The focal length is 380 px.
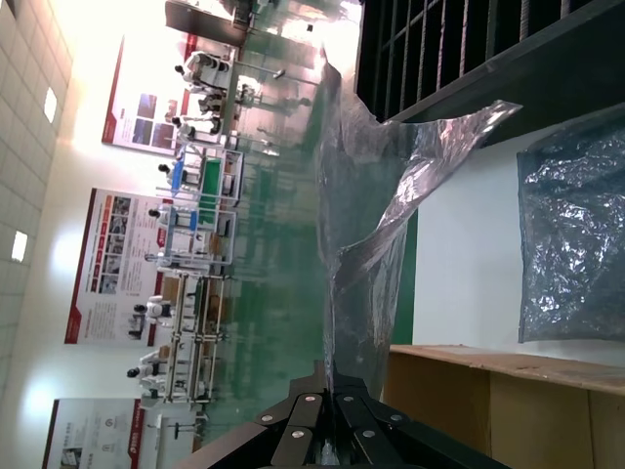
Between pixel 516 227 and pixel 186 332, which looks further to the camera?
pixel 186 332

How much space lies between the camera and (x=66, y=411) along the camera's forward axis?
19.219 ft

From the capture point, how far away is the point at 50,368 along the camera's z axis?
19.229 feet

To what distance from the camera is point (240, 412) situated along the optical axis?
464.3cm

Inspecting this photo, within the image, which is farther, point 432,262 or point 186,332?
point 186,332

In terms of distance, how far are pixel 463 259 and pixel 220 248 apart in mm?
5819

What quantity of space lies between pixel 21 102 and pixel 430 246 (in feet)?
20.517

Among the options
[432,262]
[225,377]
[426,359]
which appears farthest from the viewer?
[225,377]

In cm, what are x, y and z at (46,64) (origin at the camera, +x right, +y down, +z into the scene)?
(-381.2, -242.6, 548.0)

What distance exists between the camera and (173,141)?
6.255 m

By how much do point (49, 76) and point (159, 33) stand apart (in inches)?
71.17

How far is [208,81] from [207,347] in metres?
3.962

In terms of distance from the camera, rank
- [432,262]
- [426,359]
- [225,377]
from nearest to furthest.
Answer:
[426,359]
[432,262]
[225,377]

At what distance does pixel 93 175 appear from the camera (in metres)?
6.063

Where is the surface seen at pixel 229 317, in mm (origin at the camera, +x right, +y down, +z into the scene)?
(-1242, 1310, 5959)

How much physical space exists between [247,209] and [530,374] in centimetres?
564.2

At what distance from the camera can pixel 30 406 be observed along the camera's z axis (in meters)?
5.787

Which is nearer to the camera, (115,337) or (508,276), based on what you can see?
(508,276)

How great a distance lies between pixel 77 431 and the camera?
5880 mm

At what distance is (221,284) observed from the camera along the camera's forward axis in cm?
610.1

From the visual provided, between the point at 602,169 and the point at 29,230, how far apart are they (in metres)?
6.974

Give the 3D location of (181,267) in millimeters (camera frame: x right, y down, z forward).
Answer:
(-2022, 541, 6014)

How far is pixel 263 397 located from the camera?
3913mm
